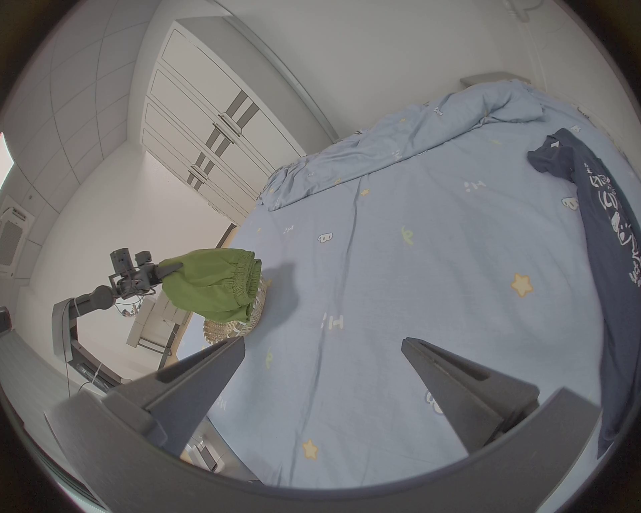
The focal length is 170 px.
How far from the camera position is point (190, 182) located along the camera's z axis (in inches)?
67.84

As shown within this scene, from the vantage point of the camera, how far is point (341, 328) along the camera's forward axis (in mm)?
310

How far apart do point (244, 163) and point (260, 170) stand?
16.1 centimetres

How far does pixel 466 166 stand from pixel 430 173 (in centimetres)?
9.9

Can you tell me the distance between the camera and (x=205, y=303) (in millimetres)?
331

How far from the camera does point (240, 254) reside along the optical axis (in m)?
0.428

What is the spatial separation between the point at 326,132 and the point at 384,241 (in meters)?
1.511

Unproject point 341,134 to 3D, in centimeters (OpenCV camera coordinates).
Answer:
(20.1, -113.7, 140.2)

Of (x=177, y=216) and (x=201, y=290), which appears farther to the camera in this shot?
(x=177, y=216)

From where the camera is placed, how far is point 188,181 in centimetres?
170.9

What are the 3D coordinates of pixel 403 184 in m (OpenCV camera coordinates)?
(0.230, -0.196, 0.426)

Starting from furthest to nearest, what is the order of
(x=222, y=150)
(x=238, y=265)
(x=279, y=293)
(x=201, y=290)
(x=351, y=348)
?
1. (x=222, y=150)
2. (x=279, y=293)
3. (x=238, y=265)
4. (x=201, y=290)
5. (x=351, y=348)

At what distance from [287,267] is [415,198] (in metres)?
0.405

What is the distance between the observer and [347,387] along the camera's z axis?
0.784 feet

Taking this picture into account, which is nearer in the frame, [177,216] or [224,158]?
[224,158]

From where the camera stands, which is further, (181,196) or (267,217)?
(181,196)

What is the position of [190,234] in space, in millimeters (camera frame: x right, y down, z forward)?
(-2044, -349, 2338)

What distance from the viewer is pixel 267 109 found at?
0.899 meters

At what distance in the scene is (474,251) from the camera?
0.762 feet

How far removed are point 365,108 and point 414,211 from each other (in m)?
1.376

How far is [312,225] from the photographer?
1.913 ft

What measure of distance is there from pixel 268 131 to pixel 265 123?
2.42 inches

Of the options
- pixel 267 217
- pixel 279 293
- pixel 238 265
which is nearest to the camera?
pixel 238 265
